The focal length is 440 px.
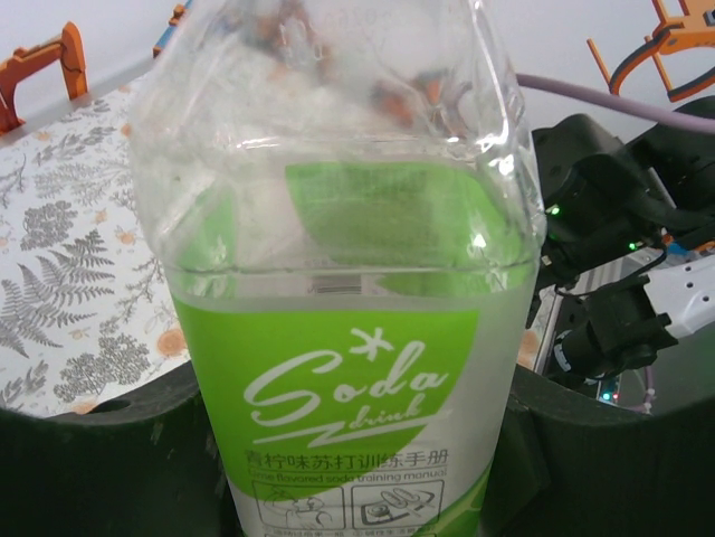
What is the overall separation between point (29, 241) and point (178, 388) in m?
0.515

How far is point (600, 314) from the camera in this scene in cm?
48.0

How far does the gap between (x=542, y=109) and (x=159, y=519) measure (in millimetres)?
761

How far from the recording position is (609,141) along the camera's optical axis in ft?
0.865

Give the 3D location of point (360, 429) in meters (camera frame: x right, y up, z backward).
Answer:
(0.001, -0.024, -0.066)

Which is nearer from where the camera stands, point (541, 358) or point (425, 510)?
point (425, 510)

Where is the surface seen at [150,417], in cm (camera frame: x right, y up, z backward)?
(-2.8, -2.1, -6.0)

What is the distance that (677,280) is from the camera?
1.420 feet

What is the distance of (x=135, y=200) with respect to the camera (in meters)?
0.532

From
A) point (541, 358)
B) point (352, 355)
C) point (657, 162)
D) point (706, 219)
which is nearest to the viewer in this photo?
point (352, 355)

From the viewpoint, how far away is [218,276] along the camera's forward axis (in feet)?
0.199

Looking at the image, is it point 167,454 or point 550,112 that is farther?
point 550,112

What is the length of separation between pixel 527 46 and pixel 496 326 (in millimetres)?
708

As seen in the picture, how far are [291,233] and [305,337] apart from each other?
14 millimetres

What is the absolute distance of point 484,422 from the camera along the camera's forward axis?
7.2 centimetres

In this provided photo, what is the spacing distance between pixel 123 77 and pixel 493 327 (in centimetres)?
77.3

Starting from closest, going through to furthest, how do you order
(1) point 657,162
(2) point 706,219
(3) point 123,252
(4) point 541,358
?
(2) point 706,219 < (1) point 657,162 < (3) point 123,252 < (4) point 541,358

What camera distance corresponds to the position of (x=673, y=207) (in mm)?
273

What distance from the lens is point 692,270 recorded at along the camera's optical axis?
1.399ft

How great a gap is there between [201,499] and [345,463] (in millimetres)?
28

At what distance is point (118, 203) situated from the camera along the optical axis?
0.534m

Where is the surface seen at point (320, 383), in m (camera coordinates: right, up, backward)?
(-0.005, -0.016, -0.063)

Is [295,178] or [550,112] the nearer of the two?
[295,178]
